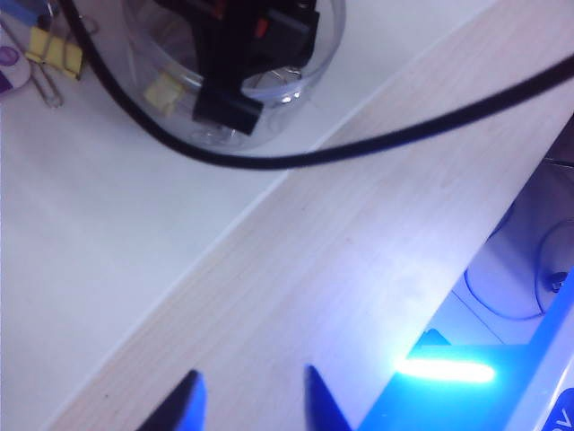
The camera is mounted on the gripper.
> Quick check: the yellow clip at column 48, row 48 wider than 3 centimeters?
No.
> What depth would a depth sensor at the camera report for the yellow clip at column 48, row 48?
20.3 centimeters.
